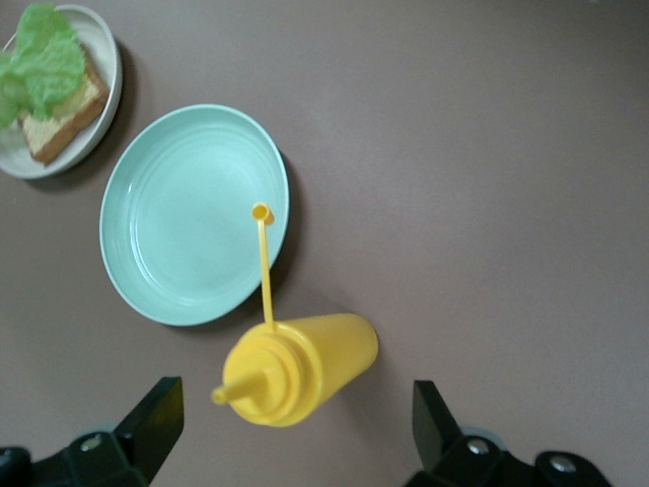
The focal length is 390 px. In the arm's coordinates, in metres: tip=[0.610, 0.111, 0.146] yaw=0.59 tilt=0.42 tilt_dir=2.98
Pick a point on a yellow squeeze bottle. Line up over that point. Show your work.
Yellow squeeze bottle: at (285, 367)
Where the gripper would land: (312, 382)
Error right in the image ≈ -0.007 m
Error up in the image ≈ 0.009 m
Image right, in the arm's axes = (cos(yaw), sin(yaw)) = (cos(0.59), sin(0.59)) = (0.831, 0.556)
Image up, in the arm's axes = (-sin(yaw), cos(yaw)) = (-0.556, 0.831)
Move = error right · image right + error up · image up = -0.007 · (0.831, 0.556) + 0.009 · (-0.556, 0.831) = (-0.011, 0.004) m
Goal = tip + move = (0.610, 0.111) + (-0.011, 0.004) = (0.599, 0.115) m
Distance to move = √((-0.011)² + 0.004²) = 0.012 m
Lined up before moving (within 0.02 m)? 0.012 < 0.02, so yes
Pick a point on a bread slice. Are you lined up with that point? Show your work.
Bread slice: at (48, 136)
Where the gripper would land: (312, 382)
Error right in the image ≈ -0.345 m
Error up in the image ≈ 0.223 m
Image right, in the arm's axes = (cos(yaw), sin(yaw)) = (cos(0.59), sin(0.59)) = (0.831, 0.556)
Image up, in the arm's axes = (-sin(yaw), cos(yaw)) = (-0.556, 0.831)
Move = error right · image right + error up · image up = -0.345 · (0.831, 0.556) + 0.223 · (-0.556, 0.831) = (-0.411, -0.007) m
Goal = tip + move = (0.610, 0.111) + (-0.411, -0.007) = (0.199, 0.104) m
Distance to move = √((-0.411)² + (-0.007)²) = 0.411 m
Lined up (within 0.02 m)? 0.411 ≥ 0.02, so no
